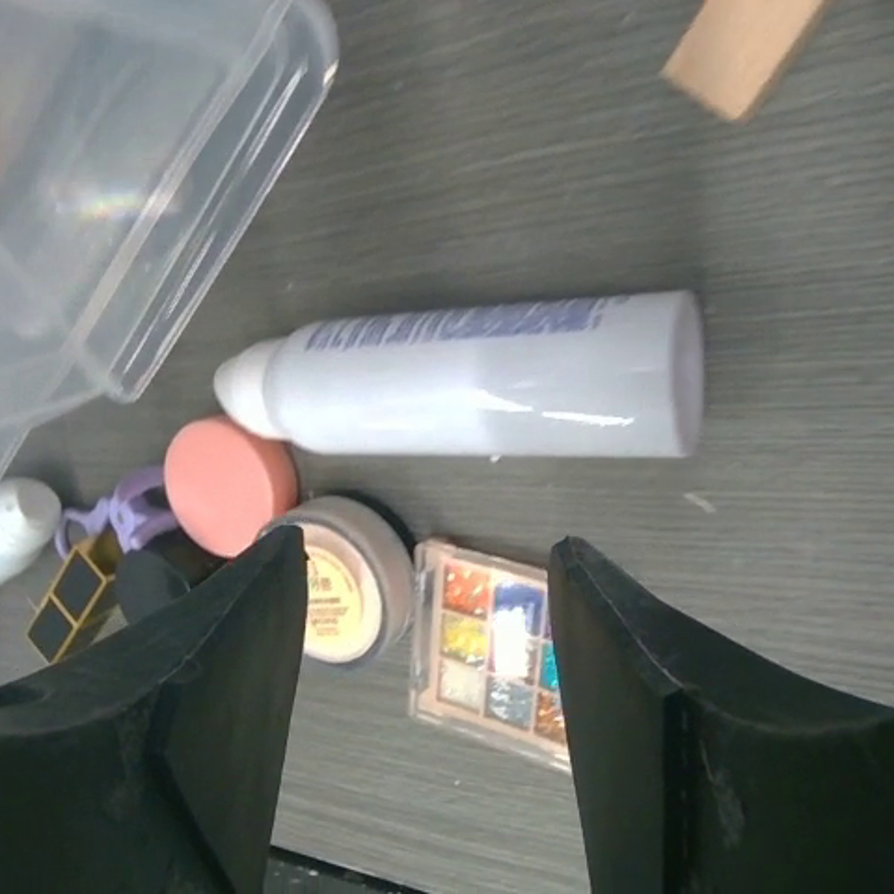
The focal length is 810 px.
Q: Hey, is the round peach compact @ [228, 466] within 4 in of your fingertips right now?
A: Nope
